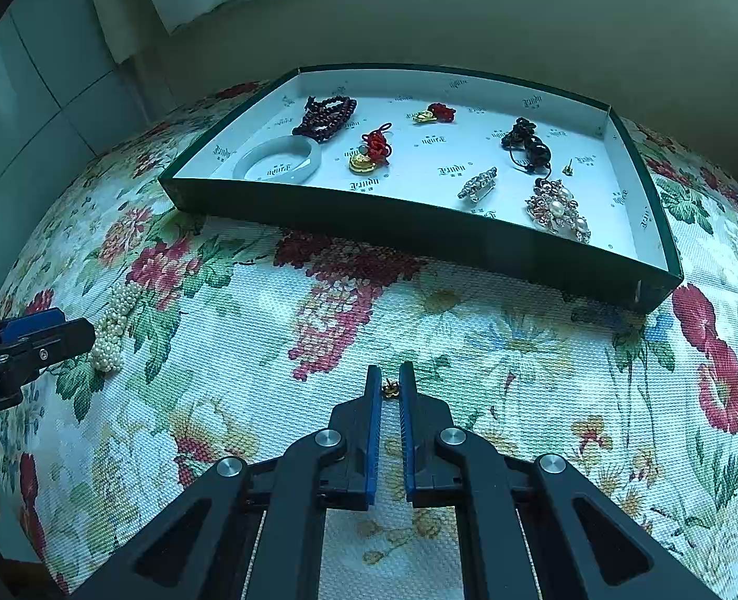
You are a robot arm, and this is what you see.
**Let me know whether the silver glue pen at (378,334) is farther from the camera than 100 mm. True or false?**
No silver glue pen visible.

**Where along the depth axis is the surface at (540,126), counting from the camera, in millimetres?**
226

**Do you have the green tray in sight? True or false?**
True.

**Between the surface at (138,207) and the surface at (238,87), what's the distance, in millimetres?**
351

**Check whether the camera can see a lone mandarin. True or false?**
False.

